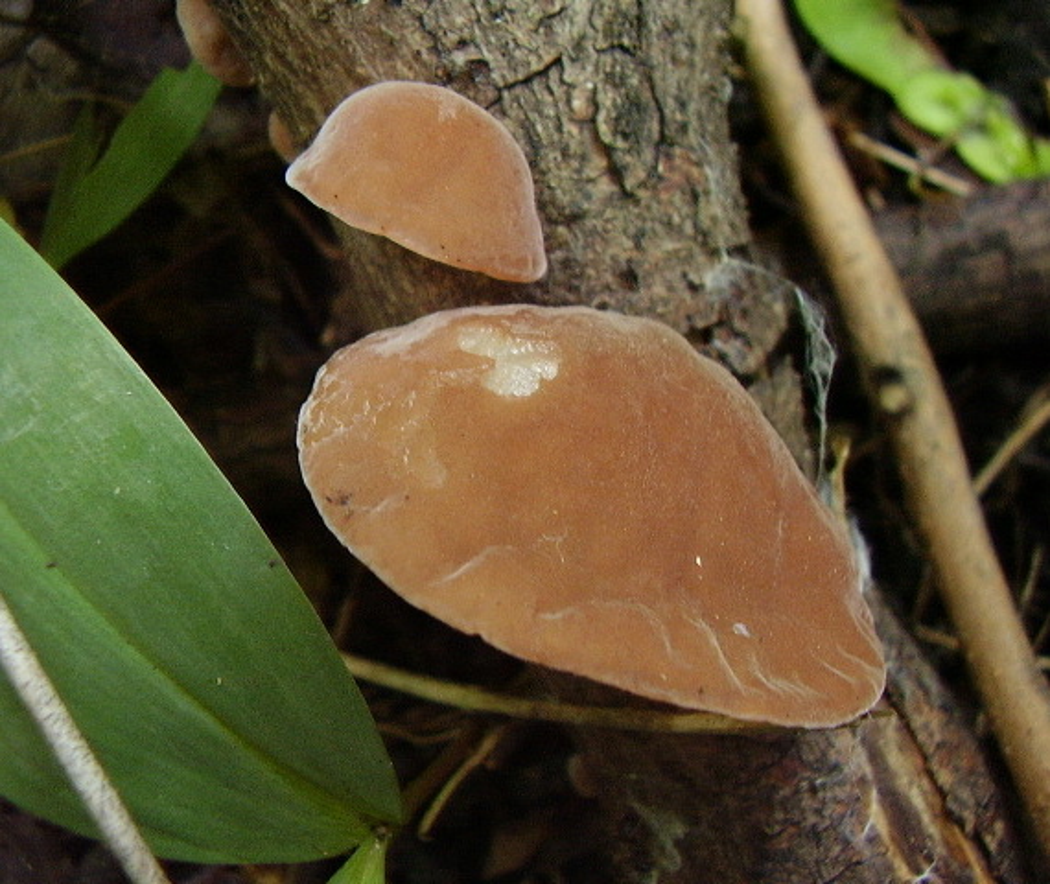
Compute the depth of the twig near column 546, row 706 in camera coordinates. Answer: That's 140 mm.
Compute the depth of the green leaf near column 124, row 161 in camera coordinates. Answer: That's 163 mm.
Compute the depth of the spot at pixel column 437, row 142 in camera coordinates. Answer: That's 124 mm.
Compute the depth of the pinkish-brown fungus cap near column 592, row 511 in camera coordinates. Answer: That's 115 mm.
Compute the depth of the spot at pixel column 280, row 695 in camera coordinates. Answer: That's 127 mm.
